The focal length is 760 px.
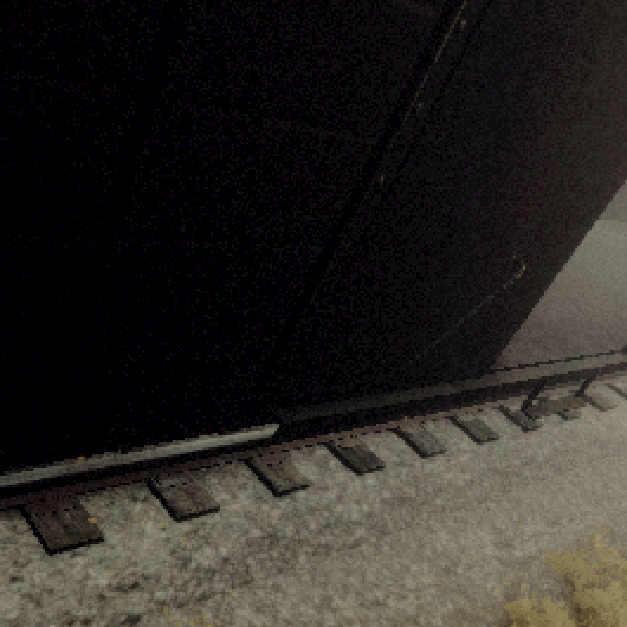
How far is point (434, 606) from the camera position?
19.1 feet

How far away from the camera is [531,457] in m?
8.65

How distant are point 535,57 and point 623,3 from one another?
0.57m

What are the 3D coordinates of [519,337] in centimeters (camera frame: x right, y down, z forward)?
(179, 30, 749)

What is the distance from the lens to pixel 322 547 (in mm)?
5747

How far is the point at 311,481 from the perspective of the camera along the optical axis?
6.26m

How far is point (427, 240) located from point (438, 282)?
0.46 meters

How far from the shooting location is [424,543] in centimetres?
650

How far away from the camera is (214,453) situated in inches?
227

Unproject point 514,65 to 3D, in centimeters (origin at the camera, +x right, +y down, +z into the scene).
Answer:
(85, -106, 402)

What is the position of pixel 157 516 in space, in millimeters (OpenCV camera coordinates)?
(-1076, 1410, 5002)

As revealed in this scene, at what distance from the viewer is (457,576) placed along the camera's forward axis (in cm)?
630

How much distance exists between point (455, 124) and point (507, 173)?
0.74 meters

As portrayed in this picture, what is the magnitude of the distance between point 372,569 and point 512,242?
2.58 metres

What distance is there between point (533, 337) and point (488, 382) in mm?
1628

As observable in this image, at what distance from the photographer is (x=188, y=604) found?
4.61 meters

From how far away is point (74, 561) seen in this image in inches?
169
